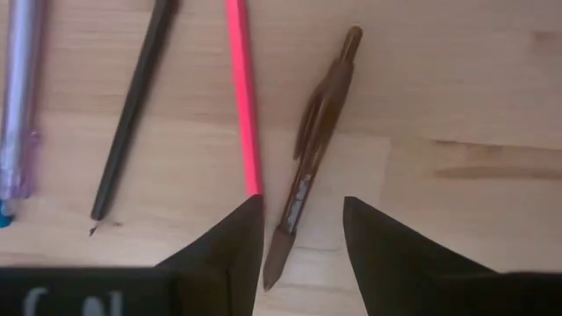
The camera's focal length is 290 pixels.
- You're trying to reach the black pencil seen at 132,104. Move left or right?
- The answer is left.
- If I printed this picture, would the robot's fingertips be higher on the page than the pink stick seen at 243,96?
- No.
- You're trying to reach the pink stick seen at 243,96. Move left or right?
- The answer is left.
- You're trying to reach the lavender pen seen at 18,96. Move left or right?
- The answer is left.
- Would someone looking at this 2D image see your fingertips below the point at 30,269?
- No.
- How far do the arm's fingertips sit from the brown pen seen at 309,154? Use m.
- About 0.032 m.
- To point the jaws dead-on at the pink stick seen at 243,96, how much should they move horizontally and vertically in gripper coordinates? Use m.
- Shift 0.027 m to the left and 0.037 m up.
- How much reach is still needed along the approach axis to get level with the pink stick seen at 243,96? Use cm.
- Looks like 3.1 cm.
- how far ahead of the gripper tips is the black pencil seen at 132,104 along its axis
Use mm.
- Close to 37 mm.
